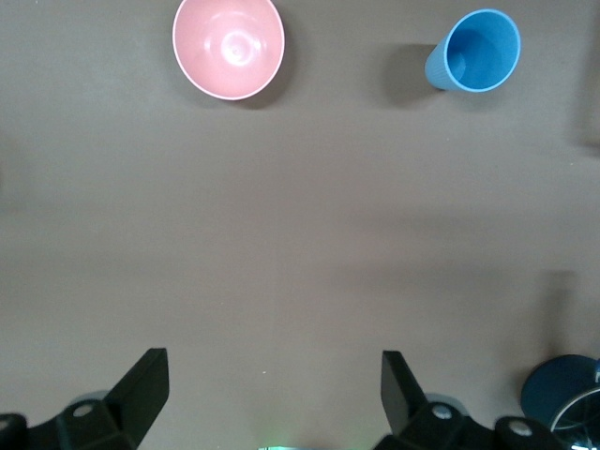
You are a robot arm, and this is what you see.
Find the distance between pixel column 479, row 238 and the camera. Roughly is fine. Write numbers in words. five hundred fifty-seven millimetres
How far is pixel column 521, row 334 from me, looking through this camera? Roughly is fine. Write numbers in words. five hundred ninety-seven millimetres
What's the depth to pixel column 465, row 19? Roughly is fine. Write numbers in words. three hundred ninety-three millimetres
Could you estimate how far pixel column 292, row 75 is from the camera? Roughly is fine. Write numbers in words. four hundred ninety-eight millimetres
Let me know the depth of pixel column 366, row 392. Roughly is fine. Write numbers in words. six hundred twenty-seven millimetres
For pixel column 582, row 61 and pixel column 335, row 399, whose distance to the camera is larger? pixel column 335, row 399
